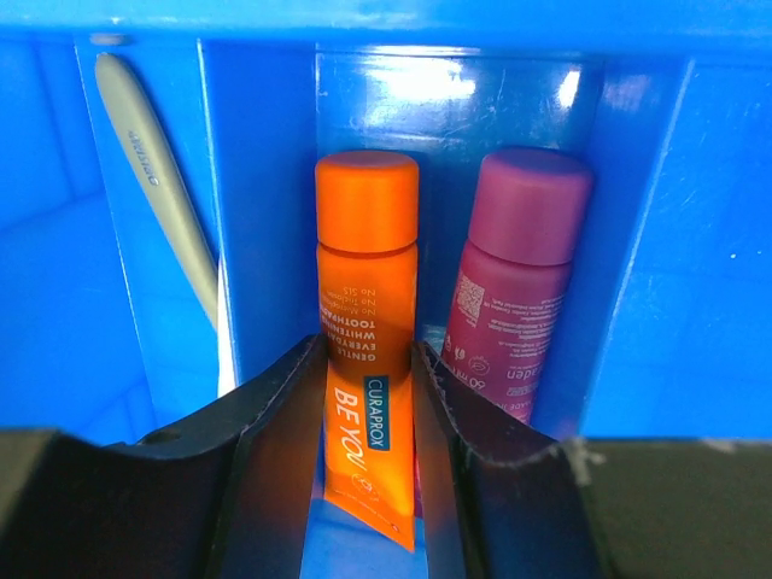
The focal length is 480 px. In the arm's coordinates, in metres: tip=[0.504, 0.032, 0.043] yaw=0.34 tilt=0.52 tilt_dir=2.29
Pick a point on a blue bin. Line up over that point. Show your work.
Blue bin: at (653, 91)
Going straight down, the gripper lands at: (367, 349)
Gap right in the image ≈ 0.060 m
Gap up in the image ≈ 0.075 m
Image right, in the arm's axes = (cos(yaw), sin(yaw)) = (cos(0.34), sin(0.34)) = (0.943, 0.333)
Image up, in the arm's axes = (-sin(yaw), cos(yaw)) = (-0.333, 0.943)
Move = gap right × image right + gap up × image up = 0.060 × (0.943, 0.333) + 0.075 × (-0.333, 0.943) = (0.032, 0.091) m
New position = tip + move = (0.504, 0.032) + (0.032, 0.091) = (0.536, 0.123) m
Length of the move = √(0.032² + 0.091²) = 0.096 m
Already lined up (within 0.02 m)? 0.096 ≥ 0.02, so no
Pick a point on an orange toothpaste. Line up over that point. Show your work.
Orange toothpaste: at (366, 187)
Going straight down, the gripper lands at: (367, 349)
Gap right in the image ≈ 0.003 m
Gap up in the image ≈ 0.053 m
Image right, in the arm's axes = (cos(yaw), sin(yaw)) = (cos(0.34), sin(0.34)) = (0.943, 0.333)
Image up, in the arm's axes = (-sin(yaw), cos(yaw)) = (-0.333, 0.943)
Move = gap right × image right + gap up × image up = 0.003 × (0.943, 0.333) + 0.053 × (-0.333, 0.943) = (-0.015, 0.051) m
New position = tip + move = (0.504, 0.032) + (-0.015, 0.051) = (0.489, 0.083) m
Length of the move = √((-0.015)² + 0.051²) = 0.053 m
Already lined up (within 0.02 m)? 0.053 ≥ 0.02, so no
